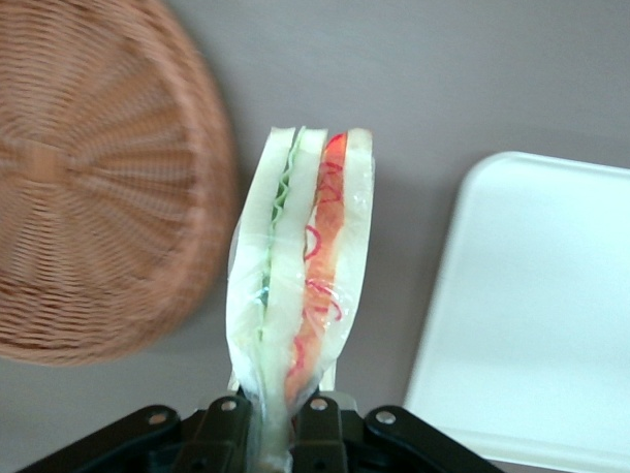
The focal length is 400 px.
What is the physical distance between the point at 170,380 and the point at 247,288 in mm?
280

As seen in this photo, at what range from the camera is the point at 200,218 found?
275mm

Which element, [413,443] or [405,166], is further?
[405,166]

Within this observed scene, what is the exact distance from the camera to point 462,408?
349 mm

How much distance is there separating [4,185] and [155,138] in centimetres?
12.7

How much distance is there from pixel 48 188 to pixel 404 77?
27.4 cm

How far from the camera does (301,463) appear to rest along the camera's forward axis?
0.085 metres

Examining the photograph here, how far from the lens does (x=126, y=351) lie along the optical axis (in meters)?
0.291

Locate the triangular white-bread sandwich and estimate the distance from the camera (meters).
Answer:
(297,301), 0.127 meters

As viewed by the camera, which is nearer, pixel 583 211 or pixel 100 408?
pixel 583 211

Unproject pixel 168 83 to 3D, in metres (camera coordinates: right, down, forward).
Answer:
(-0.098, -0.103, 0.271)

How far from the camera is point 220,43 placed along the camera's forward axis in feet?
0.911

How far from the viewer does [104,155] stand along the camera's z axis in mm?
291

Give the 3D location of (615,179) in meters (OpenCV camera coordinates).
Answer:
(0.216, -0.041, 0.287)

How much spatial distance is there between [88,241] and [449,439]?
0.304 m

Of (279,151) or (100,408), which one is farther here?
(100,408)

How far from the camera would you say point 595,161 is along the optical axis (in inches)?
11.27

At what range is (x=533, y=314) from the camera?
321 mm
